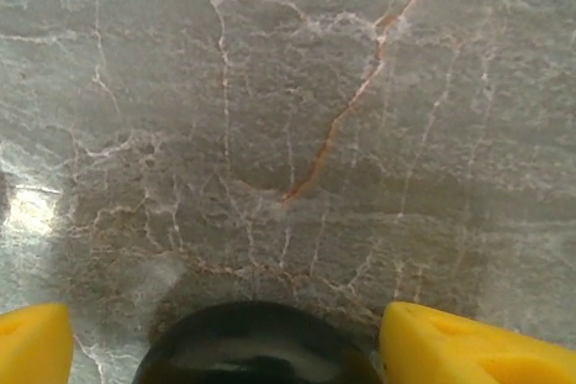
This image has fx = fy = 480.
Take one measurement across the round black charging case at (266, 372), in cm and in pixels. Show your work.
True size ~ 4.4 cm
Endpoints: (136, 372), (376, 372)
Apparent size = 376 - 136 = 240 px
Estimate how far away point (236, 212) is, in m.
0.091
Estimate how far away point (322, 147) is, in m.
0.086
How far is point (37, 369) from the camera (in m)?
0.079
